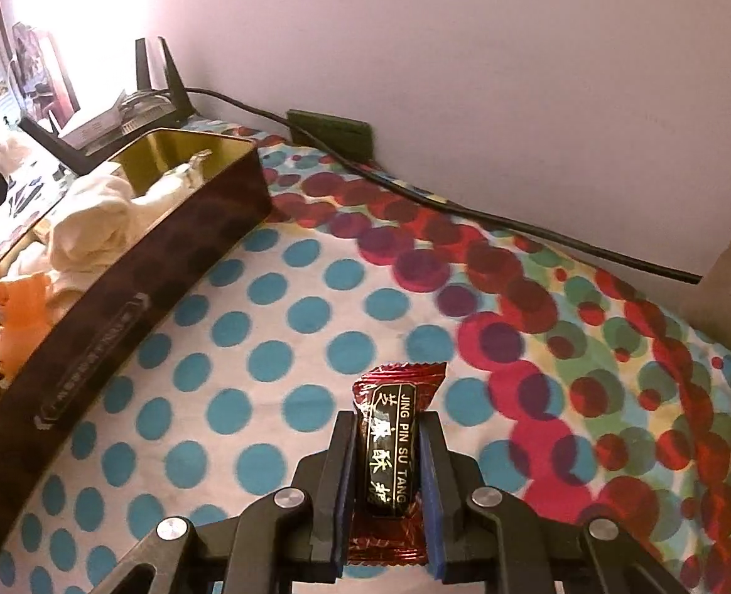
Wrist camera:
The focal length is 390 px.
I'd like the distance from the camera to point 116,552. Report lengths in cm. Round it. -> about 13 cm
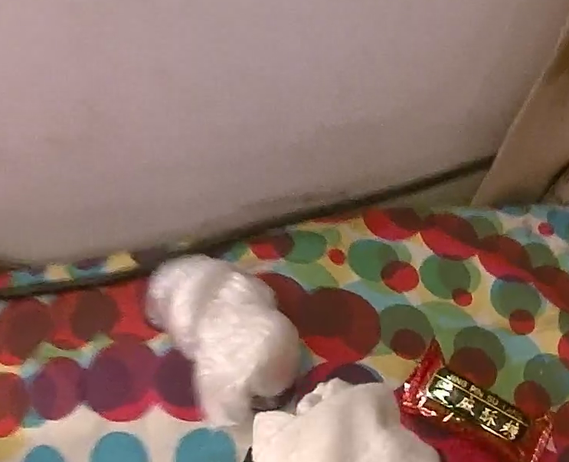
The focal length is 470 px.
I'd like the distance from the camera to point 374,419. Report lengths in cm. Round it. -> about 10 cm
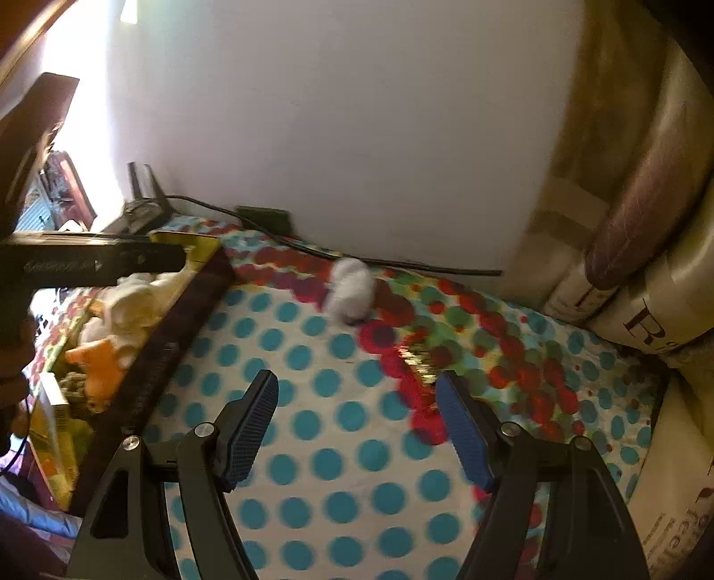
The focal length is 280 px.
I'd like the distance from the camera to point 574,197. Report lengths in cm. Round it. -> about 16 cm
